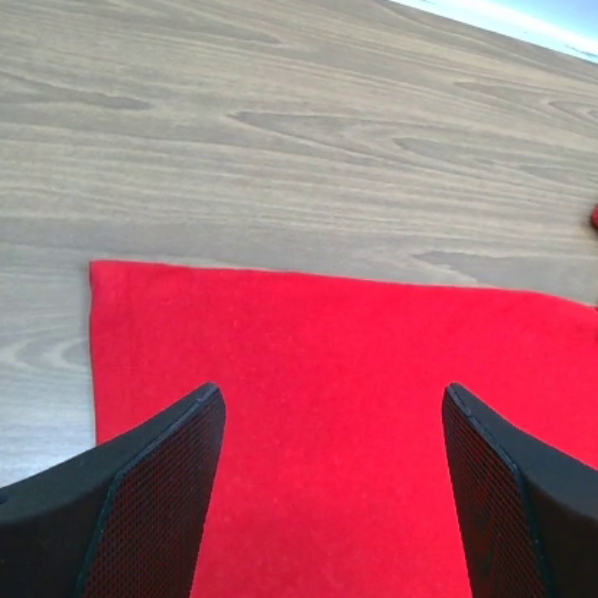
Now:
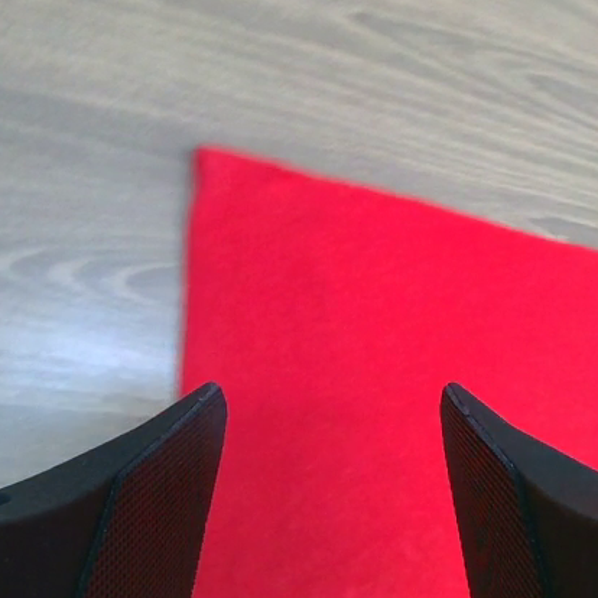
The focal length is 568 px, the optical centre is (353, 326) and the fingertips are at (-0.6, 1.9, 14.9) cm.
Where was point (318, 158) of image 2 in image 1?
[215, 233]
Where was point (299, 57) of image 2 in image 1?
[192, 154]
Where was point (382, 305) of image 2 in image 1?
[276, 366]
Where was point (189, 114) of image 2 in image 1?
[103, 213]
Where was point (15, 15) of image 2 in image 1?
out of view
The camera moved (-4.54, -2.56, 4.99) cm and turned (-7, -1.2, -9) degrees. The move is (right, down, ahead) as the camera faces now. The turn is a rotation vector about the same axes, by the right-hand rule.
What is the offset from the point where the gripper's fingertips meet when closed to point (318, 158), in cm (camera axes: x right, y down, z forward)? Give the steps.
Same point in image 1: (215, 233)
Lens distortion: small
Without the rotation = (215, 233) rotated by (7, 1.2, 9) degrees = (246, 140)
Parallax in x = 246 - 318 = -72 px
Pixels from centre = 246 - 353 = -107 px
Depth = (focal length * move right - pixels from centre * move ahead) / parallax = (568 * (-4.54) - (-107) * 4.99) / (-72) = (-2578.72 - (-533.93)) / (-72) = -2044.79 / (-72) = 28.4 cm
Right of the camera = (x - centre x) * depth / focal length = (318 - 353) * 28.4 / 568 = -1.8 cm
Down from the camera = (y - centre y) * depth / focal length = (158 - 326) * 28.4 / 568 = -8.4 cm
Offset = (right, down, depth) - fingertips = (-1.8, -8.4, 28.4) - (-0.6, 1.9, 14.9) = (-1.2, -10.3, 13.5) cm
Between the fingers? no
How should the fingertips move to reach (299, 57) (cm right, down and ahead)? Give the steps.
Same point in image 1: (192, 154)
Lens distortion: small
Without the rotation = (192, 154) rotated by (7, 1.2, 9) degrees = (233, 53)
Parallax in x = 233 - 299 = -66 px
Pixels from centre = 233 - 353 = -120 px
Depth = (focal length * move right - pixels from centre * move ahead) / parallax = (568 * (-4.54) - (-120) * 4.99) / (-66) = (-2578.72 - (-598.8)) / (-66) = -1979.92 / (-66) = 30.0 cm
Right of the camera = (x - centre x) * depth / focal length = (299 - 353) * 30.0 / 568 = -2.9 cm
Down from the camera = (y - centre y) * depth / focal length = (57 - 326) * 30.0 / 568 = -14.2 cm
Offset = (right, down, depth) - fingertips = (-2.9, -14.2, 30.0) - (-0.6, 1.9, 14.9) = (-2.3, -16.1, 15.1) cm
Between the fingers? no
